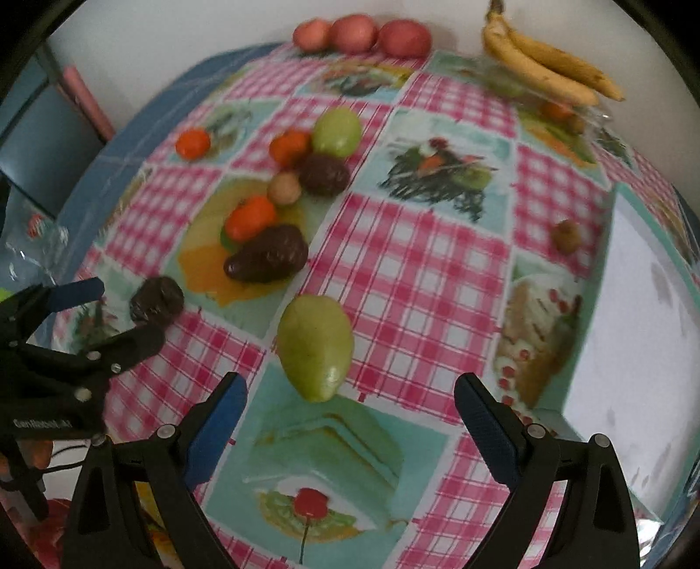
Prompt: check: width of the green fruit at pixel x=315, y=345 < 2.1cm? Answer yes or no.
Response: No.

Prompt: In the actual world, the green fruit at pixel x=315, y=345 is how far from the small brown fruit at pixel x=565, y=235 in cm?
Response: Roughly 18.5cm.

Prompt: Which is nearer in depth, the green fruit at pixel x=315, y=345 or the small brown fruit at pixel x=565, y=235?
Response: That would be the green fruit.

